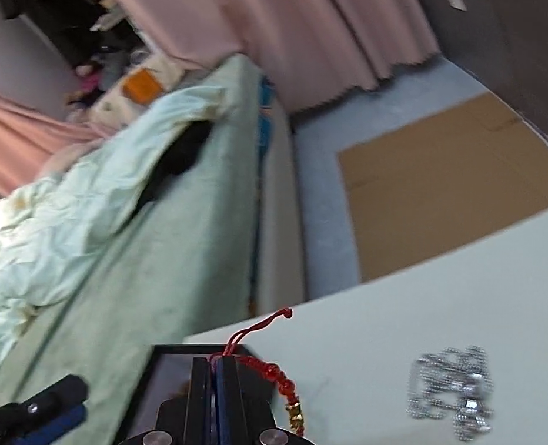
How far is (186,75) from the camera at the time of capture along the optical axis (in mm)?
1562

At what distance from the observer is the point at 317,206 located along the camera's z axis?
1.187m

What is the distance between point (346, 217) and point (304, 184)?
0.969ft

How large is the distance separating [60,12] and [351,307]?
2.216 metres

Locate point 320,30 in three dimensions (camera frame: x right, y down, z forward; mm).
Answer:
(219, -793, 1347)

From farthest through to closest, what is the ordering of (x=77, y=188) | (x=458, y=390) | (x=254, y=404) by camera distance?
(x=77, y=188) → (x=458, y=390) → (x=254, y=404)

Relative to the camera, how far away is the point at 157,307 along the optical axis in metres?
0.451

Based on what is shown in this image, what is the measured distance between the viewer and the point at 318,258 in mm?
1015

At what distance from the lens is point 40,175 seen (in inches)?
59.28

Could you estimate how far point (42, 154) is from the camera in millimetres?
1746

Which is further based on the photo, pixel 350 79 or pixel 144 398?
pixel 350 79

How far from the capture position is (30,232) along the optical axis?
40.91 inches

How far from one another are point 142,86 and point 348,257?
1.025 m

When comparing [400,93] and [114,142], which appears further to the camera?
[400,93]

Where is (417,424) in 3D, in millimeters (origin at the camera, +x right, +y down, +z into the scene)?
(99, 124, 195)

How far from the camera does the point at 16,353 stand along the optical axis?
2.012ft

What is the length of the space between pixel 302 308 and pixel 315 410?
9.9 centimetres
